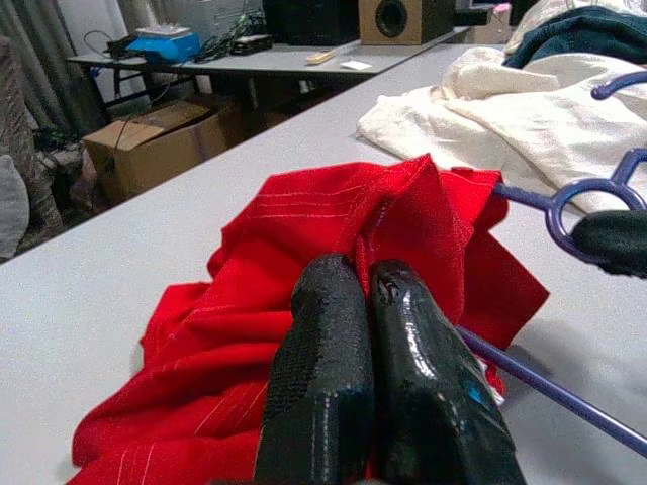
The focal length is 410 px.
depth from camera for the spot at (x=432, y=128)
[millimetres] Leave out the unit. -> 556
Is the spot at (x=352, y=155) nearer to the point the photo was taken from than the spot at (x=219, y=345)? -> No.
Which is farther out, the spot at (x=543, y=301) or the spot at (x=124, y=53)? -> spot at (x=124, y=53)
dist the spot at (x=543, y=301) to the spot at (x=432, y=128), in millimetres? Leave out the unit. -> 365
how about the spot at (x=427, y=131), is it farther than 900 mm from the camera -> No.
